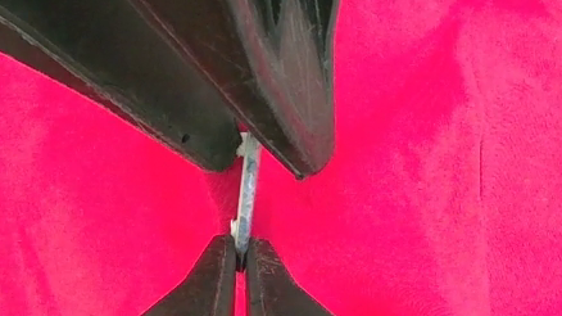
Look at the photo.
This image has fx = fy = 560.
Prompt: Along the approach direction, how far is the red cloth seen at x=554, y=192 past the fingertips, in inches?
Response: The red cloth seen at x=554, y=192 lies ahead of the gripper tips, along the gripper axis, by 2.4 in.

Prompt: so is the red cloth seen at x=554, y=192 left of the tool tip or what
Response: no

